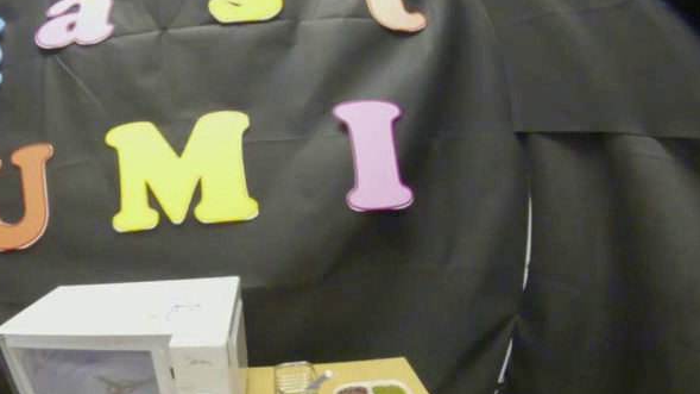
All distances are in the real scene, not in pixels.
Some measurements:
Q1. Report the point-to-point distance between the spot at (89, 339) and the spot at (134, 206).
A1. 49.4 cm

Q2. Report the point-to-point distance between the spot at (448, 100) and the spot at (233, 188).
A2. 65.7 cm

Q3. Report the point-to-point distance between the spot at (282, 301) and the spot at (434, 246).
A3. 44.4 cm

Q4. Which one is more in the foreground, the spot at (89, 339) or the spot at (102, 17)?
A4. the spot at (89, 339)

Q5. How far into the scene is the spot at (448, 100), counting from the camera?
A5. 103.2 cm

Q6. Guess how far the spot at (282, 301) is from the lens.
A6. 92.0 cm

